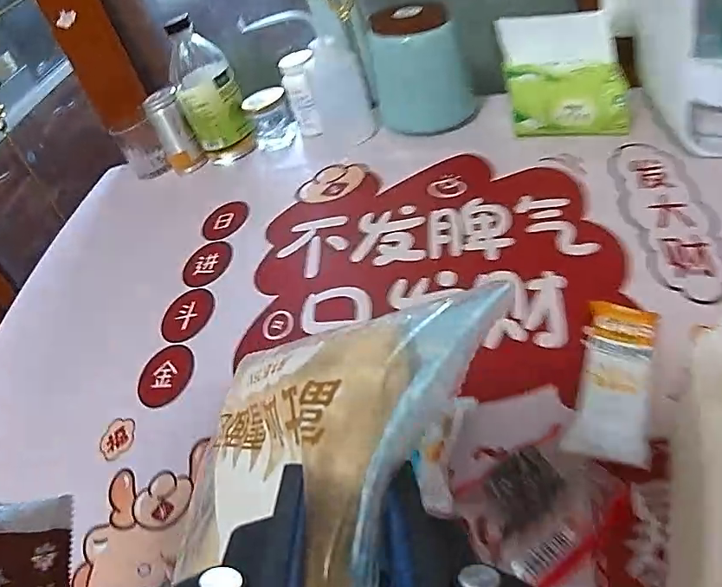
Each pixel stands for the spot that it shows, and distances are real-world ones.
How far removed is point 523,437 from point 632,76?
1.563 feet

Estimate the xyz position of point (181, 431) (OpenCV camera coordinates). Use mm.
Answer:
(-137, 104, 377)

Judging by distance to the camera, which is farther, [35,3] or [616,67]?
[35,3]

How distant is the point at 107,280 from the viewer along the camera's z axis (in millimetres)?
541

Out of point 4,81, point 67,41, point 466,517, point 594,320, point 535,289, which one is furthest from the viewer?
point 4,81

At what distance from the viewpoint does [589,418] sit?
0.284 metres

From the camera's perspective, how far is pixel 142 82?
66.9cm

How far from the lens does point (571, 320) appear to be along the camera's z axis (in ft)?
1.188

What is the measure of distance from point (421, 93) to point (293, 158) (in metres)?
0.170

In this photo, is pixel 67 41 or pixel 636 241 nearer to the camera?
pixel 636 241

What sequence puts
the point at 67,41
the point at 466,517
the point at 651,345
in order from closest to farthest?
the point at 466,517, the point at 651,345, the point at 67,41

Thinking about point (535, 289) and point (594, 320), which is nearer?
point (594, 320)

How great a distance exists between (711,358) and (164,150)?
0.646 metres

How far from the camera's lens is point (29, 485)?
0.371 metres

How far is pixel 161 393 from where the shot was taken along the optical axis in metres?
0.407

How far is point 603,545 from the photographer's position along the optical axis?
0.250 m

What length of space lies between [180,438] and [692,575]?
35.9cm

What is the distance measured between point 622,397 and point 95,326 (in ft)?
1.562

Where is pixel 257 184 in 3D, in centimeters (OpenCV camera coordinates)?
(-11.7, -12.5, 59.0)

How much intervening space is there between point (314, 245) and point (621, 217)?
27.9 cm

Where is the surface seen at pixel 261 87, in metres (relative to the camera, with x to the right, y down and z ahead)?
(-0.129, -0.277, 0.660)

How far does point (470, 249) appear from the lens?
0.435 metres

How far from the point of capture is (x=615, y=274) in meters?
0.382
